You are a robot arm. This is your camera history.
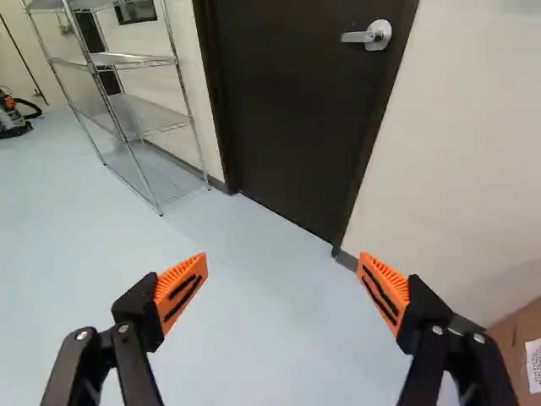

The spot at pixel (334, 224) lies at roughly 1.18 m from the camera.
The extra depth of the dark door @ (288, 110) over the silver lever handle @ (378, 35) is 0.37 m.
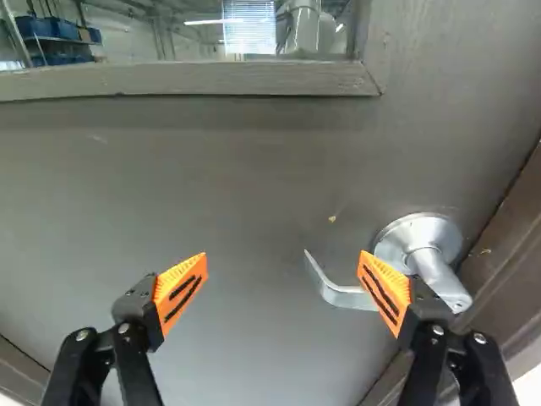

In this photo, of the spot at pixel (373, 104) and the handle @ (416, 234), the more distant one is the handle @ (416, 234).
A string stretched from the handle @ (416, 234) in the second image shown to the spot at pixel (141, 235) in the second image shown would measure 0.34 m.
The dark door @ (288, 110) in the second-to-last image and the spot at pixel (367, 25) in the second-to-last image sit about 0.43 m from each other.
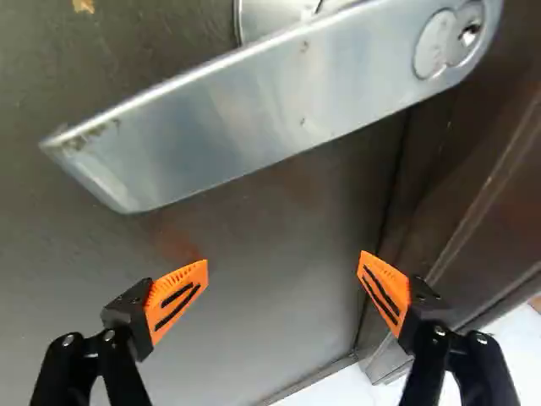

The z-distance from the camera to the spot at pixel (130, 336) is 0.10 m.
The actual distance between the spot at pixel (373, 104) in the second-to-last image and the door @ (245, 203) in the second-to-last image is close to 0.16 m.
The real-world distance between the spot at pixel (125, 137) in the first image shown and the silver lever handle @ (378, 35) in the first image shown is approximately 1.18 m.
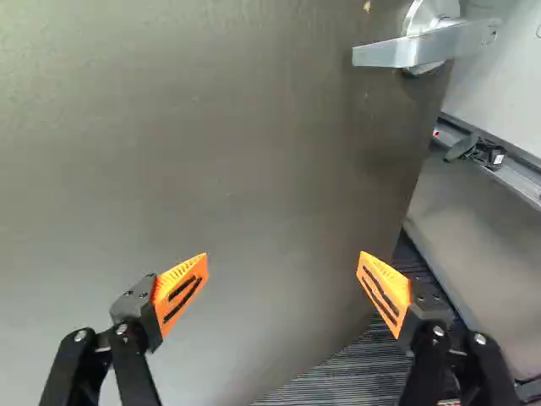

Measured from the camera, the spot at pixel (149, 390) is 0.08 m away.
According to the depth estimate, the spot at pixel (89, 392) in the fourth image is 0.09 m from the camera.
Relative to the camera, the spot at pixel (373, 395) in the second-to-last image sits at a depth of 0.73 m.
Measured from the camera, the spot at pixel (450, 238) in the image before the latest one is 0.17 m away.
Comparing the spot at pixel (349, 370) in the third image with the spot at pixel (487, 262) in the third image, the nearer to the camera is the spot at pixel (487, 262) in the third image.
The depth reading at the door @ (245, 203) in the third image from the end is 0.23 m.
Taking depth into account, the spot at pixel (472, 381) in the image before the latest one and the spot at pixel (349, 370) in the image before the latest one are 0.91 m apart.
